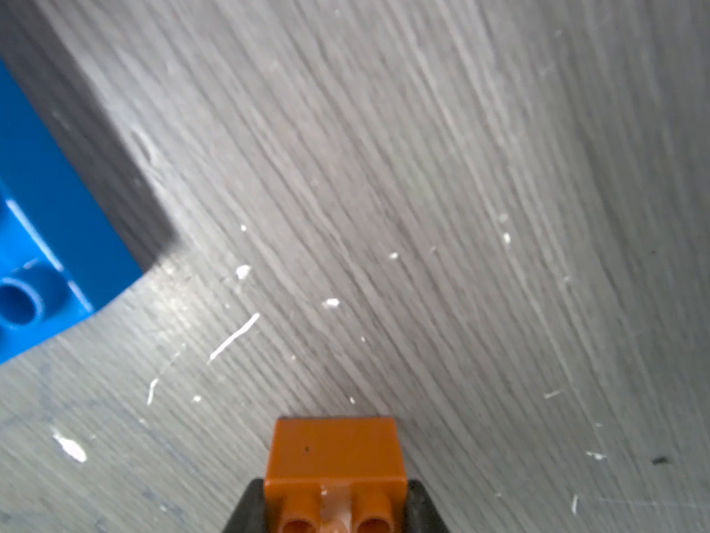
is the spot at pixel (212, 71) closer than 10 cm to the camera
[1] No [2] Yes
[2]
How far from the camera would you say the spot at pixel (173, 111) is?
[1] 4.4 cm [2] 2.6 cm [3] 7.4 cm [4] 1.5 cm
[3]
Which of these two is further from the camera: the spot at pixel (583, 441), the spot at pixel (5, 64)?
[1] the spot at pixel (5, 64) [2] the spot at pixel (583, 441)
[2]
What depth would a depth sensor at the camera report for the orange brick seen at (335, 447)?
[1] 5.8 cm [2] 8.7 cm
[2]
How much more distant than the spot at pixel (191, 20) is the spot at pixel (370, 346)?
2.2 cm
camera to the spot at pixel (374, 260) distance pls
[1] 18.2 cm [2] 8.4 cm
[2]
